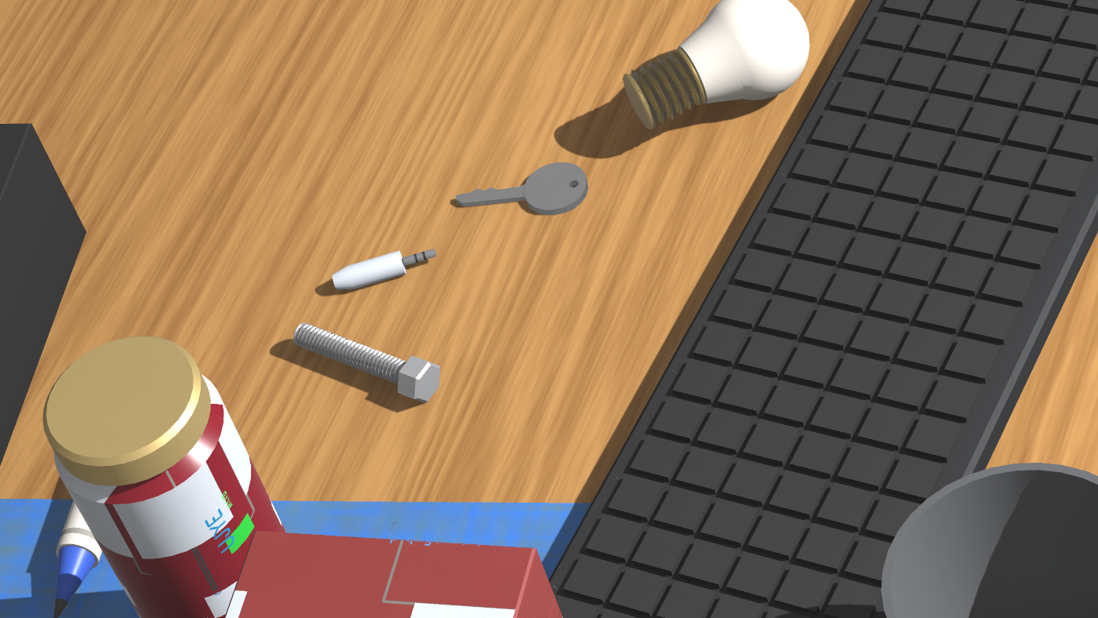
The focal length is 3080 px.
Which one's nearer, the jar at (158,474) or the bulb at (724,60)?
The jar.
Could you tell me how far apart the bulb at (724,60) and the jar at (158,474) really are?
Around 33 centimetres, point to point.
how far away is the keyboard at (859,322) from the camera in this shot
Approximately 116 centimetres.
quick q: the surface at (843,241) under 52 centimetres from the cam?
No.
Where along the depth axis is the key at (538,190), counting from the camera?
It's roughly 126 centimetres from the lens.
